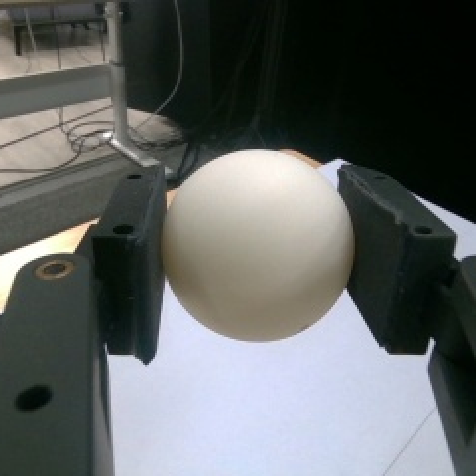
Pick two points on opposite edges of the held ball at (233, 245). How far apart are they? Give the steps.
Physical size ~ 4.5 cm
Endpoints: (163, 245), (354, 245)
Size in pixels = 354 - 163 = 191 px
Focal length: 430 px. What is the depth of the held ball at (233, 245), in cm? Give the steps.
Depth = focal length * physical size / size in pixels = 430 * 4.5 / 191 = 10.1 cm
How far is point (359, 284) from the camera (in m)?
0.10
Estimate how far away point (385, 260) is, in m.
0.09
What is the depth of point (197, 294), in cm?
9.8
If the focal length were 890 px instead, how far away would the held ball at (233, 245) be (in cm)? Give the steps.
Depth = focal length * physical size / size in pixels = 890 * 4.5 / 191 = 21.0 cm
